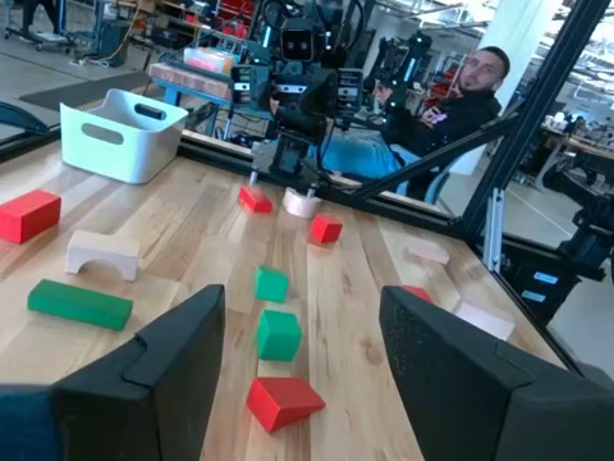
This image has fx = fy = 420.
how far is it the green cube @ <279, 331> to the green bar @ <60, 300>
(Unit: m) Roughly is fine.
0.18 m
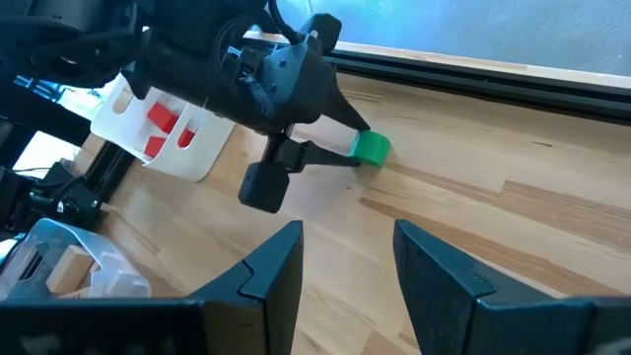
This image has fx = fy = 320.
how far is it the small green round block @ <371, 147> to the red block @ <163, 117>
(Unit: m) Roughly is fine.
0.34 m
